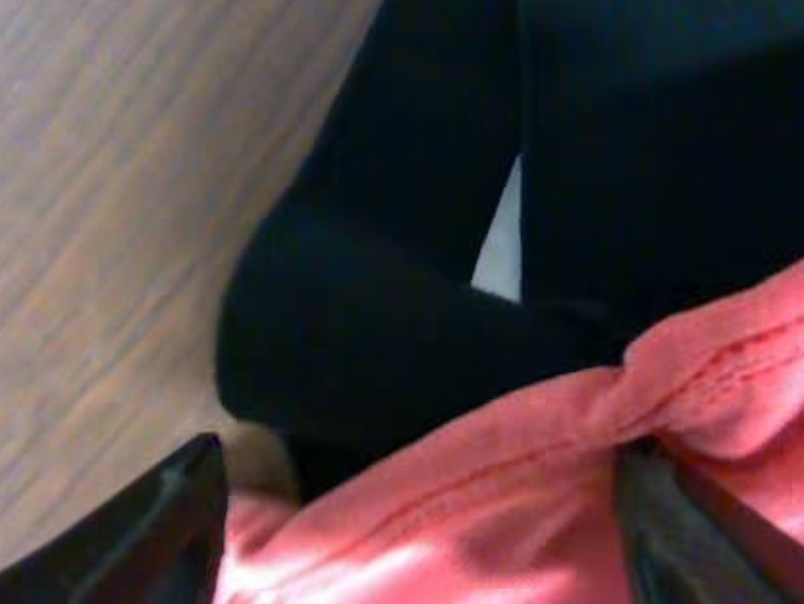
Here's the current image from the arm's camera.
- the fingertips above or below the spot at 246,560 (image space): Above.
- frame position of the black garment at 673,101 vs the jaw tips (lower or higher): Higher.
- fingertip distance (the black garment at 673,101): 3.1 inches.
